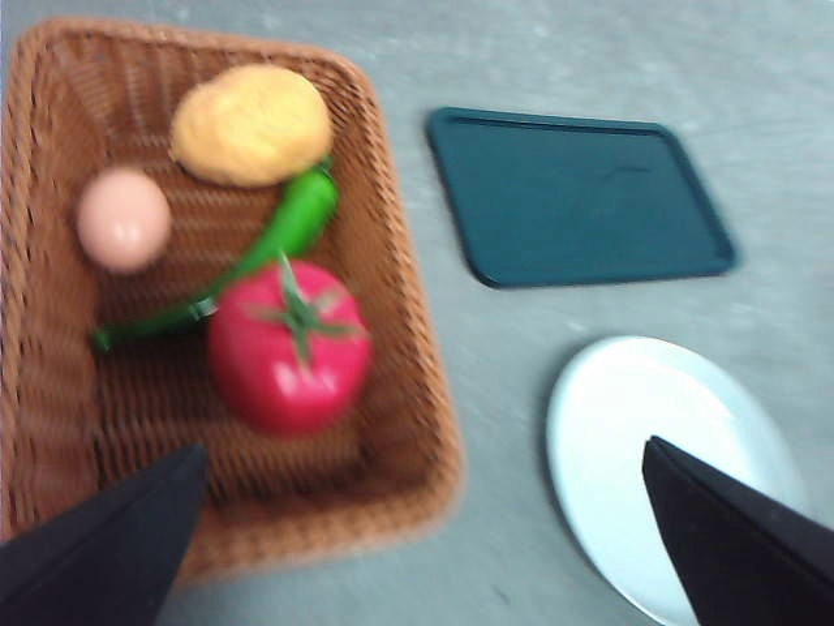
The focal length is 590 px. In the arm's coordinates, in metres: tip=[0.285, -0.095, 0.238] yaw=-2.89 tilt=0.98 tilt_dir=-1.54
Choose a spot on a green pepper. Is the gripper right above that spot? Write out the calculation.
Green pepper: at (267, 240)
Where the gripper would land: (297, 603)
Gap right in the picture: about -0.045 m
Gap up in the picture: about 0.176 m
Picture right, in the arm's axes = (cos(yaw), sin(yaw)) = (cos(-2.89), sin(-2.89)) = (-0.969, -0.249)
Picture up, in the arm's axes = (-sin(yaw), cos(yaw)) = (0.249, -0.969)
Move = gap right * picture right + gap up * picture up = -0.045 * (-0.969, -0.249) + 0.176 * (0.249, -0.969) = (0.087, -0.159) m
Goal = tip + move = (0.285, -0.095) + (0.087, -0.159) = (0.372, -0.254) m
Distance to move = sqrt(0.087^2 + (-0.159)^2) = 0.181 m
Lined up (within 0.02 m)? 0.181 >= 0.02, so no
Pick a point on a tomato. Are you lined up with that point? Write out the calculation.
Tomato: at (289, 344)
Where the gripper would land: (297, 603)
Gap right in the picture: about -0.026 m
Gap up in the picture: about 0.092 m
Picture right, in the arm's axes = (cos(yaw), sin(yaw)) = (cos(-2.89), sin(-2.89)) = (-0.969, -0.249)
Picture up, in the arm's axes = (-sin(yaw), cos(yaw)) = (0.249, -0.969)
Move = gap right * picture right + gap up * picture up = -0.026 * (-0.969, -0.249) + 0.092 * (0.249, -0.969) = (0.048, -0.083) m
Goal = tip + move = (0.285, -0.095) + (0.048, -0.083) = (0.333, -0.178) m
Distance to move = sqrt(0.048^2 + (-0.083)^2) = 0.096 m
Lined up (within 0.02 m)? 0.096 >= 0.02, so no
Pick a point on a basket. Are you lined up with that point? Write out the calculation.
Basket: at (398, 279)
Where the gripper would land: (297, 603)
Gap right in the picture: about 0.027 m
Gap up in the picture: about 0.152 m
Picture right, in the arm's axes = (cos(yaw), sin(yaw)) = (cos(-2.89), sin(-2.89)) = (-0.969, -0.249)
Picture up, in the arm's axes = (-sin(yaw), cos(yaw)) = (0.249, -0.969)
Move = gap right * picture right + gap up * picture up = 0.027 * (-0.969, -0.249) + 0.152 * (0.249, -0.969) = (0.012, -0.154) m
Goal = tip + move = (0.285, -0.095) + (0.012, -0.154) = (0.297, -0.249) m
Distance to move = sqrt(0.012^2 + (-0.154)^2) = 0.154 m
Lined up (within 0.02 m)? 0.154 >= 0.02, so no
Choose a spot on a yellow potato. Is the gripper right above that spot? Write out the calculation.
Yellow potato: at (250, 124)
Where the gripper would land: (297, 603)
Gap right in the picture: about -0.065 m
Gap up in the picture: about 0.226 m
Picture right, in the arm's axes = (cos(yaw), sin(yaw)) = (cos(-2.89), sin(-2.89)) = (-0.969, -0.249)
Picture up, in the arm's axes = (-sin(yaw), cos(yaw)) = (0.249, -0.969)
Move = gap right * picture right + gap up * picture up = -0.065 * (-0.969, -0.249) + 0.226 * (0.249, -0.969) = (0.119, -0.203) m
Goal = tip + move = (0.285, -0.095) + (0.119, -0.203) = (0.404, -0.298) m
Distance to move = sqrt(0.119^2 + (-0.203)^2) = 0.235 m
Lined up (within 0.02 m)? 0.235 >= 0.02, so no
